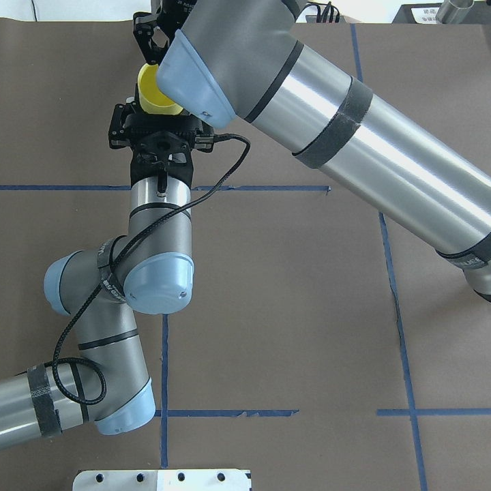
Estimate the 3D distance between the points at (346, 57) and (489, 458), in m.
0.79
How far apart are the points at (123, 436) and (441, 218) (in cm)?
56.0
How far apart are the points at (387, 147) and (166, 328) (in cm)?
51.1
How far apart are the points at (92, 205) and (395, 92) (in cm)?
65.9
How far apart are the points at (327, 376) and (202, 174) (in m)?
0.42
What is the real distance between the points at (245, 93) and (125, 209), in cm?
53.0
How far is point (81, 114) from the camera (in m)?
0.95
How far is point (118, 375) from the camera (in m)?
0.55
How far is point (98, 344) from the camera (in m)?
0.56
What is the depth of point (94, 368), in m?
0.55
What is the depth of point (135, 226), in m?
0.55
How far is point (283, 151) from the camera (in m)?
0.93
